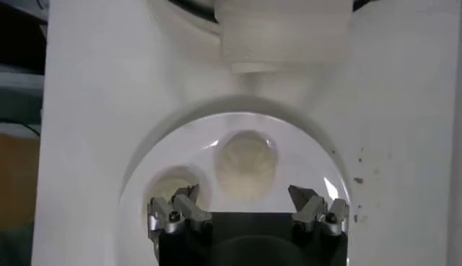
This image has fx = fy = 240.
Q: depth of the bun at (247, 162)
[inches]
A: 12.5 in.
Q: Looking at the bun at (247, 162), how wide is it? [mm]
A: 87 mm.
